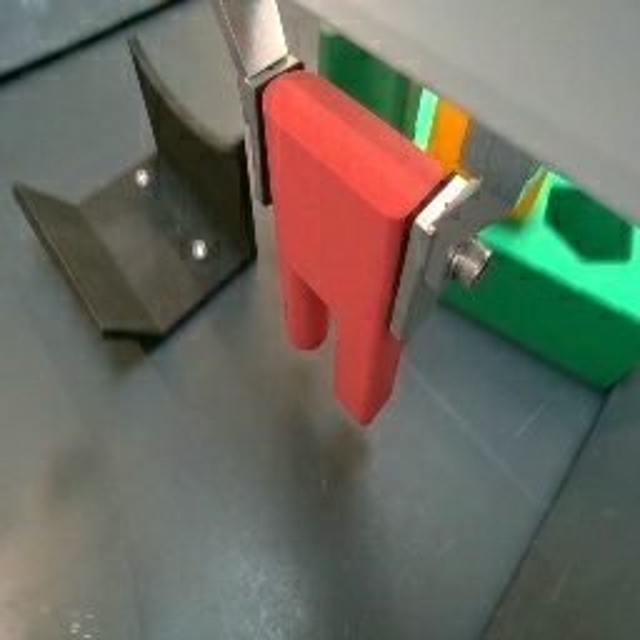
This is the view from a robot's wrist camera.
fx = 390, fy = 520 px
- Compare the spot at (328, 453) with the spot at (551, 586): which one is closer to the camera?
- The spot at (551, 586).
- Of the spot at (333, 88) and the spot at (391, 428), which is a longer way from the camera?
- The spot at (391, 428).
- How do the spot at (353, 231) and the spot at (146, 183) compare, which is closer to the camera?
- The spot at (353, 231).
- Find the distance between the spot at (551, 586) and the spot at (328, 453).
- Around 4.4in.
- From the camera, how far is the spot at (551, 473)?
- Around 8.4in.
- Between the spot at (333, 88) and the spot at (551, 473), how far is it?
- Around 7.6in.
- I want to know how far the spot at (353, 231) is from the spot at (391, 428).
- Around 4.9in.
